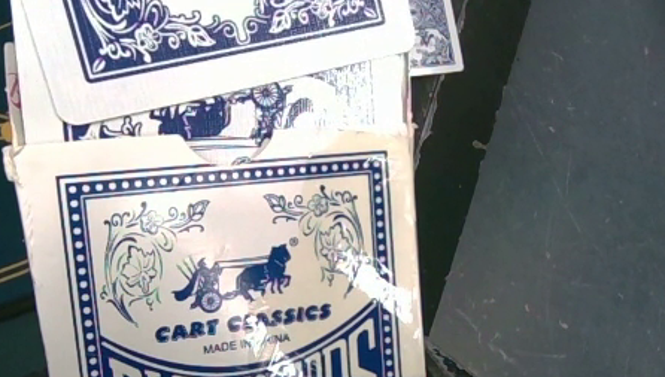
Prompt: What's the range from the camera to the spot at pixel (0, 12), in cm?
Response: The depth of the spot at pixel (0, 12) is 34.4 centimetres.

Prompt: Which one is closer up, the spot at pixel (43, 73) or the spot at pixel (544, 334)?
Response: Of the spot at pixel (43, 73) and the spot at pixel (544, 334), the one in front from the camera's view is the spot at pixel (43, 73).

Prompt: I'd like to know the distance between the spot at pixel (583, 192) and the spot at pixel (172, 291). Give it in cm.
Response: The vector from the spot at pixel (583, 192) to the spot at pixel (172, 291) has a length of 43.6 centimetres.

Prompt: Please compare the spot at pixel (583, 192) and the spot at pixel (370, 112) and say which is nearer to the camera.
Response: Measured from the camera, the closer of the spot at pixel (583, 192) and the spot at pixel (370, 112) is the spot at pixel (370, 112).

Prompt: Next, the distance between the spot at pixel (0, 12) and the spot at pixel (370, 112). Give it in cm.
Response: The vector from the spot at pixel (0, 12) to the spot at pixel (370, 112) has a length of 30.9 centimetres.

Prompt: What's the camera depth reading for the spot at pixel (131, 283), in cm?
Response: Looking through the camera, the spot at pixel (131, 283) is about 9.7 centimetres away.

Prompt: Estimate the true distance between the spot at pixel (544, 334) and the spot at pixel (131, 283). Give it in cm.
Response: A straight line from the spot at pixel (544, 334) to the spot at pixel (131, 283) would be 40.6 centimetres long.

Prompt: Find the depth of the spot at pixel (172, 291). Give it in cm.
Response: From the look of it, the spot at pixel (172, 291) is 9.9 centimetres from the camera.

